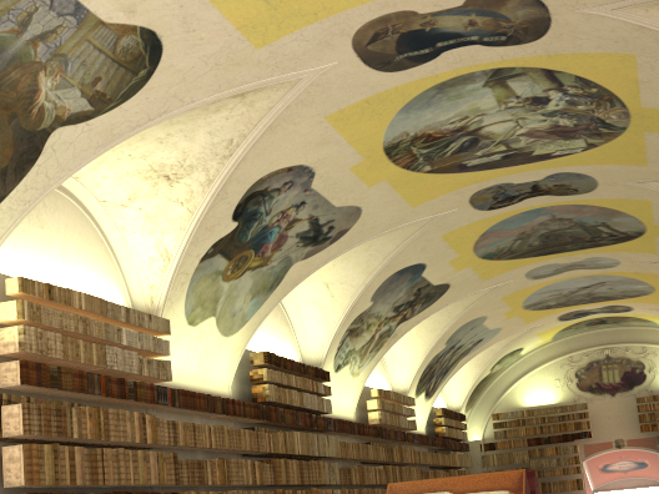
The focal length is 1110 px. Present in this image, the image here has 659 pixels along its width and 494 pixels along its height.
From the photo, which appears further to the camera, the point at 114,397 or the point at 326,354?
the point at 326,354

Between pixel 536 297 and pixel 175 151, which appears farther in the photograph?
pixel 536 297

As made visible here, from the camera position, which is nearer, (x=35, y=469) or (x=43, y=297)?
(x=35, y=469)

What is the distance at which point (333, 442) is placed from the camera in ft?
75.6

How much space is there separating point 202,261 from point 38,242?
10.2 ft

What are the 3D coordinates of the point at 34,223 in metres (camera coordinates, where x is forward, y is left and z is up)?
(14.46, 3.83, 0.29)

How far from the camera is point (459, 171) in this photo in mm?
19402

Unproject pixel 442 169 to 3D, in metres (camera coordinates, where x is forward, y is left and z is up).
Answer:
(19.06, -1.93, 1.32)

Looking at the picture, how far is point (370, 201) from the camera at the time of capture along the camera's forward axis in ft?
63.3

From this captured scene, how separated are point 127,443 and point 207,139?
167 inches

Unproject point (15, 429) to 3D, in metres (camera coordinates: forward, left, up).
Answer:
(12.34, 3.52, -2.05)

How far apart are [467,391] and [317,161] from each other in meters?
23.0

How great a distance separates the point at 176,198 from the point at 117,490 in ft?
13.8

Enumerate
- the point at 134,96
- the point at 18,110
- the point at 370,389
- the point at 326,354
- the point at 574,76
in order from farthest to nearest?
1. the point at 370,389
2. the point at 326,354
3. the point at 574,76
4. the point at 134,96
5. the point at 18,110

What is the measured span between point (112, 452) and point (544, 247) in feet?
47.9

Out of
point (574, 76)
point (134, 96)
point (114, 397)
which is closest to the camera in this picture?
point (134, 96)

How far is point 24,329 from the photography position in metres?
12.6

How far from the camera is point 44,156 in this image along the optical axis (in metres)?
12.5

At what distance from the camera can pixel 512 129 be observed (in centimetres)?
1772

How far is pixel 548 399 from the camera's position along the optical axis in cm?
3959

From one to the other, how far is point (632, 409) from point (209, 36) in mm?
29857

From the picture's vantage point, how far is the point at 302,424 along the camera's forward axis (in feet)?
70.1

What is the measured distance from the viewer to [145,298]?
1666 cm
